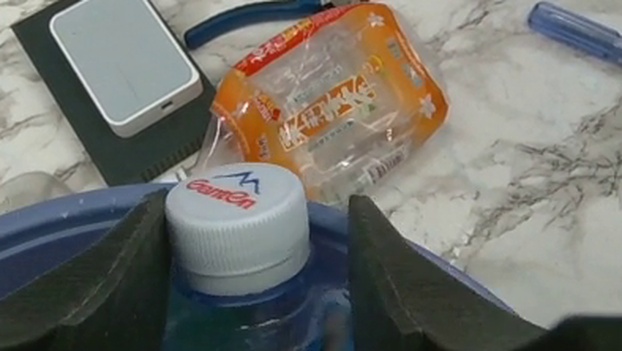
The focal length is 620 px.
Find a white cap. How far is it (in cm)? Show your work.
Pixel: (239, 225)
Edge pixels: (172, 241), (307, 218)
Span in the image = √((307 − 172)² + (241 − 218)²) = 137 px
Real span ≈ 2.9 cm
Distance = focal length × real span ÷ span in the image = 620 × 2.9 ÷ 137 = 13.1 cm
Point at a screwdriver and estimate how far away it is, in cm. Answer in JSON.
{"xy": [554, 21], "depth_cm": 48.3}
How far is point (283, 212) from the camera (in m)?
0.13
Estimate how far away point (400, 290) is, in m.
0.09
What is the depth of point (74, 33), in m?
0.44
